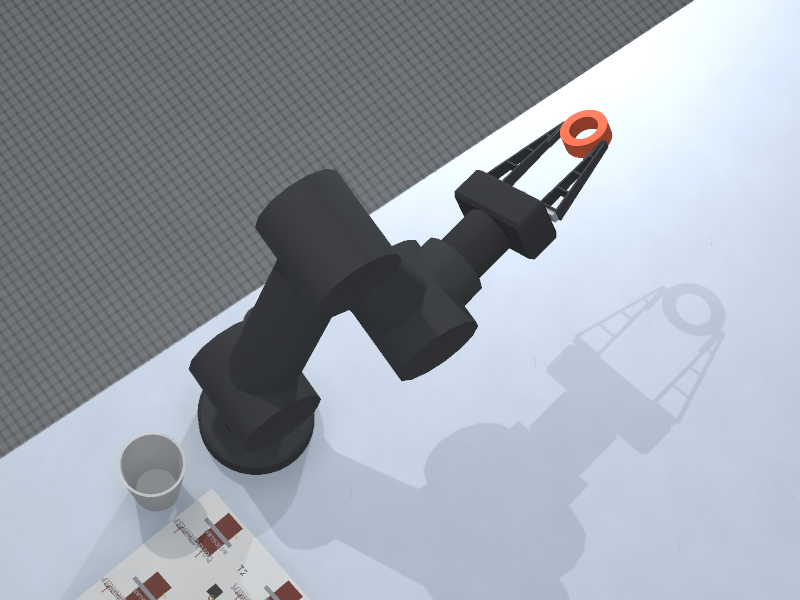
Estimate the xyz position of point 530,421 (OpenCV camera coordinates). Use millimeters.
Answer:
(147, 137, 2587)

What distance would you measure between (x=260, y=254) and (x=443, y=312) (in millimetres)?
1062

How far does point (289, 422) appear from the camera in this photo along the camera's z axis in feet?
8.06

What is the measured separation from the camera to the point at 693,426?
2593 millimetres

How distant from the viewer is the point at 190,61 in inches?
135.69

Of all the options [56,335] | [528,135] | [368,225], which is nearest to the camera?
[368,225]

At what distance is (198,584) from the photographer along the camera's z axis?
2.49 meters

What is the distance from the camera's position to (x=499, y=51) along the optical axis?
347.4 cm

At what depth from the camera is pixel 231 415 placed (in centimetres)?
242.1

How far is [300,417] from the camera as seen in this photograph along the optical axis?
2.47m

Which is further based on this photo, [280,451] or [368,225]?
[280,451]

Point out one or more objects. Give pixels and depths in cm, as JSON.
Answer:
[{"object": "cup", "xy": [152, 469], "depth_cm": 254.4}]

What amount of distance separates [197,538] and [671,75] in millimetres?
801

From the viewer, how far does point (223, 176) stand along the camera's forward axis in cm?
338.0

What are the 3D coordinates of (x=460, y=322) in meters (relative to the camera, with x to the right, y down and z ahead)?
(0.061, 0.023, 2.309)

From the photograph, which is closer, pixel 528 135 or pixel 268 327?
pixel 268 327

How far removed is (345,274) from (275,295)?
0.421 ft

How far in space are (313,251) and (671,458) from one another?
0.60 meters
